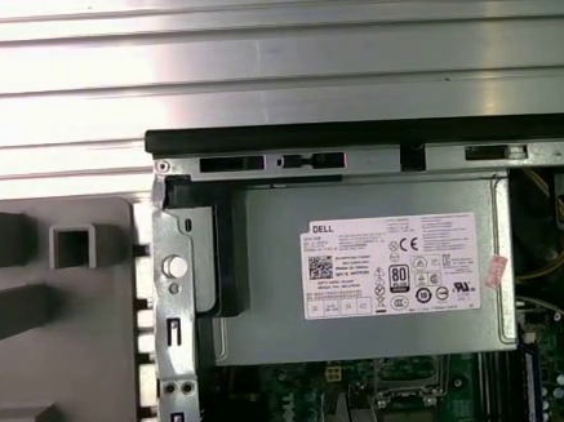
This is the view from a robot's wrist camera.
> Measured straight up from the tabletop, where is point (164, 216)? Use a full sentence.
Relative to the tabletop, the height of point (164, 216) is 17.0 centimeters.
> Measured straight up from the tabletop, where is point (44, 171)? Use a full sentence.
Measured up from the tabletop, point (44, 171) is at 0.0 centimeters.
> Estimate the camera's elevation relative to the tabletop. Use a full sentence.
The camera is 37.9 centimeters above the tabletop.
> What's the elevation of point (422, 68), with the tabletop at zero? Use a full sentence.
Measured up from the tabletop, point (422, 68) is at 0.0 centimeters.
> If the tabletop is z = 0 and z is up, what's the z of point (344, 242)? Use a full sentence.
Measured up from the tabletop, point (344, 242) is at 15.5 centimeters.
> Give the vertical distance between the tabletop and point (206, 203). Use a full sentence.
Point (206, 203) is 16.6 centimeters above the tabletop.
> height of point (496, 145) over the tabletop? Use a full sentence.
Point (496, 145) is 16.5 centimeters above the tabletop.
